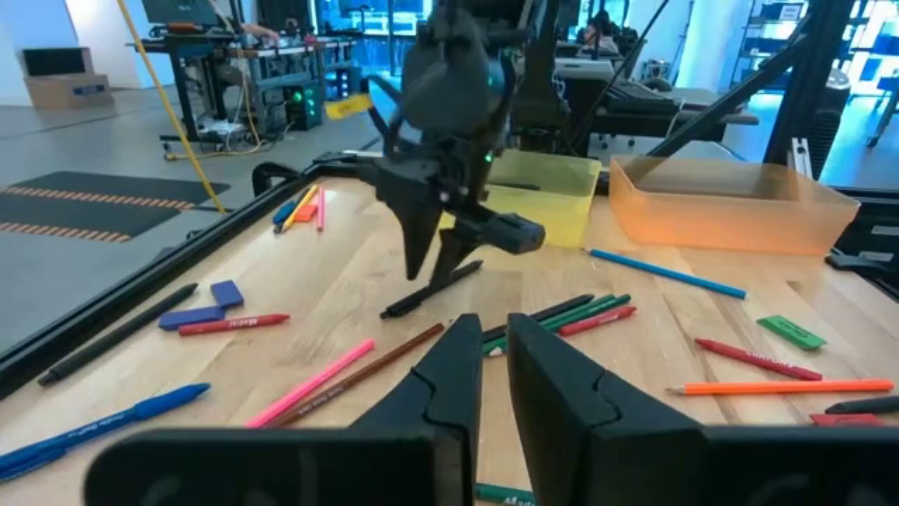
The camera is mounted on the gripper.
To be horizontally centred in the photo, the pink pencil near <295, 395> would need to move right.
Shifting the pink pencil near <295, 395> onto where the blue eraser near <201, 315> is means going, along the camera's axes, 0.111 m left, 0.045 m up and 0.082 m forward.
